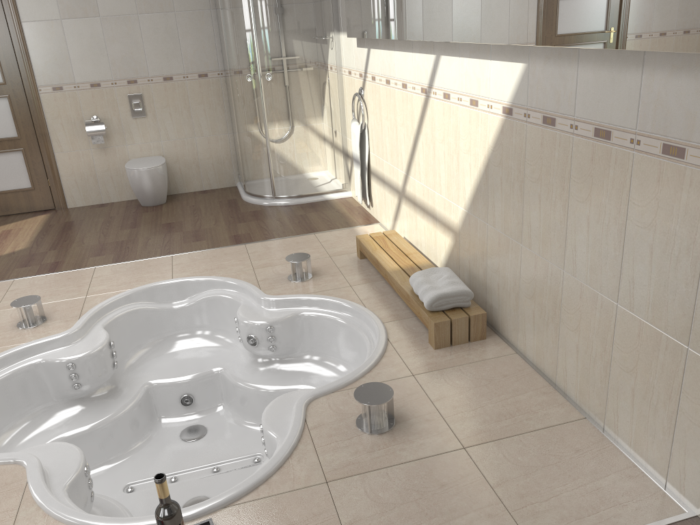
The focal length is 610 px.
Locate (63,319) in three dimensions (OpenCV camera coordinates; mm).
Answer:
(-1577, 314, 3334)

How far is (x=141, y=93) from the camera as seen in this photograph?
532 cm

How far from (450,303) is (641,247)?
107 centimetres

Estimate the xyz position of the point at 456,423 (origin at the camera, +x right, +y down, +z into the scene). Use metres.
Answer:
(0.40, 0.60, 2.27)

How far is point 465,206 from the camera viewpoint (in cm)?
301

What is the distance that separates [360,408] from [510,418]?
0.57 metres

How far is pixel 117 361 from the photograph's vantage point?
11.4ft

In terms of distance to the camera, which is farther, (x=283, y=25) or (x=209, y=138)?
(x=209, y=138)

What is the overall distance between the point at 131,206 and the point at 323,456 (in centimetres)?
395

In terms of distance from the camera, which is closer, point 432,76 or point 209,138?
point 432,76

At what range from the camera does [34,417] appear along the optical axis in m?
3.07

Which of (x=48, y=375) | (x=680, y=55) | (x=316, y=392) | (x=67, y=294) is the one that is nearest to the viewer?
(x=680, y=55)

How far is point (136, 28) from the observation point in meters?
5.14

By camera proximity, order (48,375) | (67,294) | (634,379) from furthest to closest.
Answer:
(67,294)
(48,375)
(634,379)

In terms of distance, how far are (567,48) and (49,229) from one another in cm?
431

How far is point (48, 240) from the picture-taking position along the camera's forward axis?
4644mm

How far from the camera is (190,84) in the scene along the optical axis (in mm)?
5404

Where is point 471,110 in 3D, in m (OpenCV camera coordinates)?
(0.56, -0.70, 2.79)

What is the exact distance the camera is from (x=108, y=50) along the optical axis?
16.9 feet

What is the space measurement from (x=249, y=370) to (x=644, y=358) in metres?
2.17

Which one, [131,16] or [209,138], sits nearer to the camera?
[131,16]

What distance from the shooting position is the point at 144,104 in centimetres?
536

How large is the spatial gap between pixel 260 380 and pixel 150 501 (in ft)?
2.67
